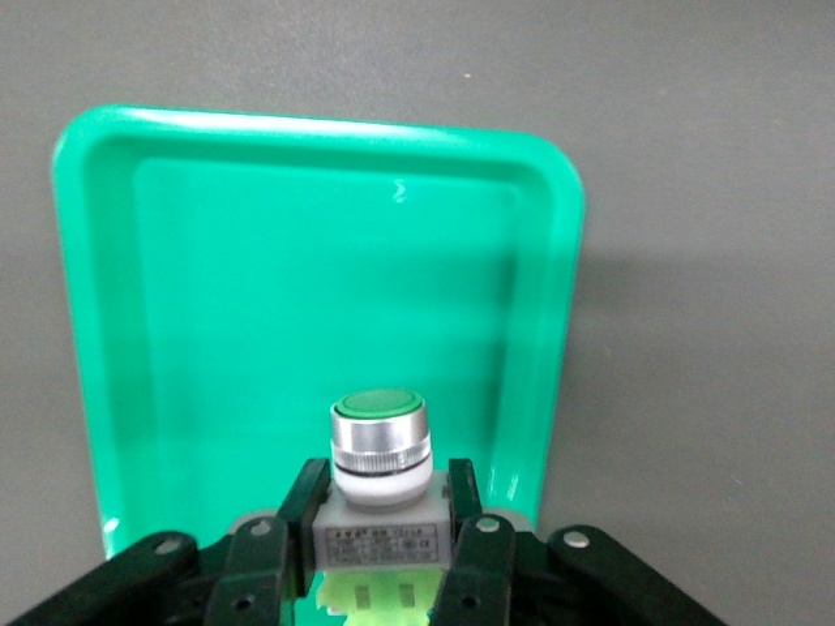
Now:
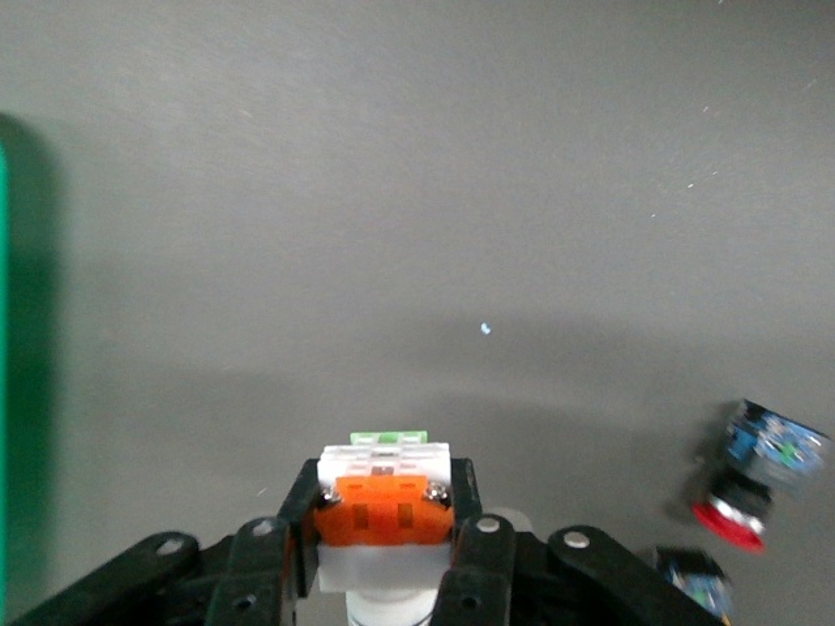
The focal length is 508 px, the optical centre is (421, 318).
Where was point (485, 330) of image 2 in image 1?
out of view
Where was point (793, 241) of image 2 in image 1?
out of view
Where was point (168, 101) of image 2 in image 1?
[701, 117]
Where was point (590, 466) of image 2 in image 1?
out of view
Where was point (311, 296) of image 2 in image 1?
[814, 294]
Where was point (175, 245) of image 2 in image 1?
[688, 259]
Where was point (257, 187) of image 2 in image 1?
[778, 194]
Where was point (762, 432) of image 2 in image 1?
out of view
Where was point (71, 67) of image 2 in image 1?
[607, 93]
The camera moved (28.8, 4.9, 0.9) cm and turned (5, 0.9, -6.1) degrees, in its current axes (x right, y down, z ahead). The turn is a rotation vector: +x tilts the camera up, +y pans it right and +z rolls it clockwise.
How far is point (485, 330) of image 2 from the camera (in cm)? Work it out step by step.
Same point in image 1: out of view, so can't triangulate
Depth by eye: about 29.0 cm
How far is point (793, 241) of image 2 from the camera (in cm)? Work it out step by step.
Same point in image 1: out of view, so can't triangulate
Depth by eye: about 27.8 cm
